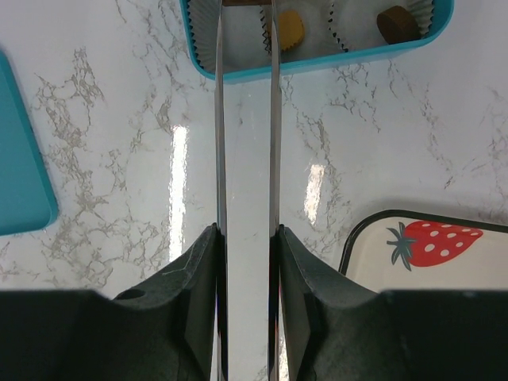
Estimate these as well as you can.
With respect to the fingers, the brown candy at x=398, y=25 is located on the right.
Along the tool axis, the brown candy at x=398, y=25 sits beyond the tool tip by 0.168m.
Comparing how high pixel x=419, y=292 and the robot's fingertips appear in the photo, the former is lower.
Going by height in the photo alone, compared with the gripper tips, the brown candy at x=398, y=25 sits higher.
